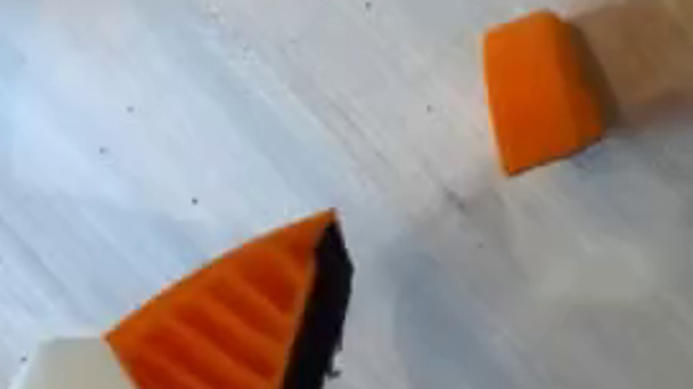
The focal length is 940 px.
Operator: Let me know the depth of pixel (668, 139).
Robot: roughly 11.3 inches
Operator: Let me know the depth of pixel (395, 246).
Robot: roughly 12.6 inches
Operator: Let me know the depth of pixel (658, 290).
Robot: roughly 11.5 inches
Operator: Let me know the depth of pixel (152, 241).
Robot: roughly 13.7 inches
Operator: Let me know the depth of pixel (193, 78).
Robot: roughly 13.3 inches
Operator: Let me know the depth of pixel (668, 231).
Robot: roughly 11.4 inches
